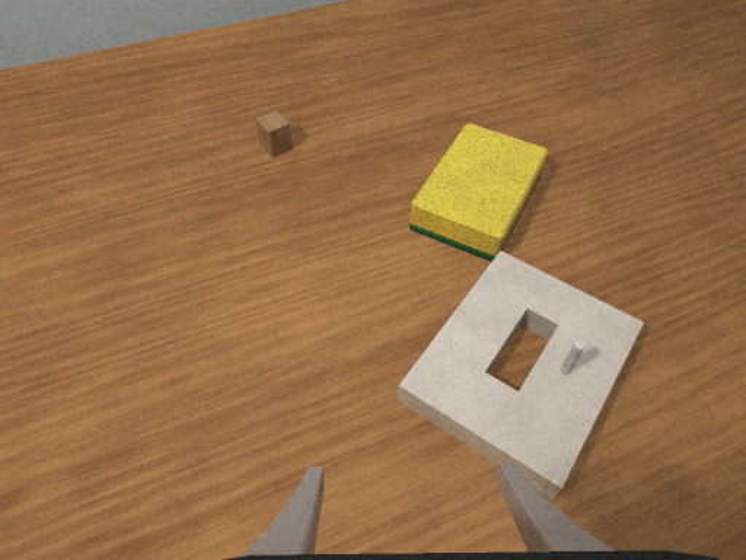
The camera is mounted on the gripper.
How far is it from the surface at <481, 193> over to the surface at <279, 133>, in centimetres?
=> Around 17.2 cm
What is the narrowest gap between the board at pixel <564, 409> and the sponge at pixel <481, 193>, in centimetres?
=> Around 0.4 cm
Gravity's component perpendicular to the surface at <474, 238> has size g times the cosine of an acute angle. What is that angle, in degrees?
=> Around 90 deg
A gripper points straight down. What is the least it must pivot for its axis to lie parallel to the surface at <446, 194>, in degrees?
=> Around 90 deg
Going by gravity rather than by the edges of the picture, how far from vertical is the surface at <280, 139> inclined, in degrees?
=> Around 0 deg
